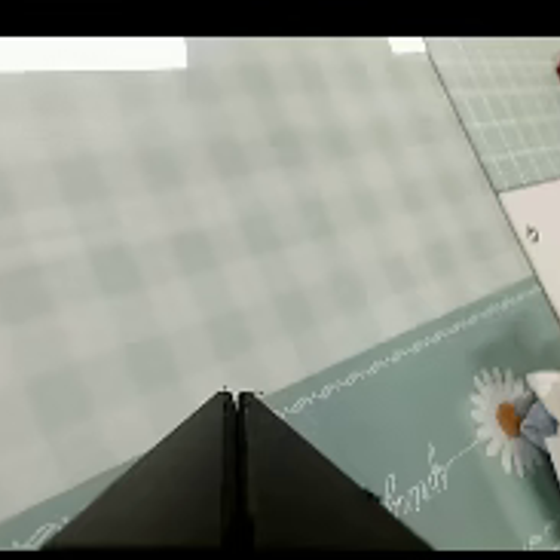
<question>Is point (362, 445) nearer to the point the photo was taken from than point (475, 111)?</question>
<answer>Yes</answer>
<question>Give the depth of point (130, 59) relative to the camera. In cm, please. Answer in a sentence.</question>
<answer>The depth is 63.4cm.</answer>
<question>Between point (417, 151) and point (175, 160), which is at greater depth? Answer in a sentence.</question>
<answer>Point (417, 151) is the more distant one.</answer>
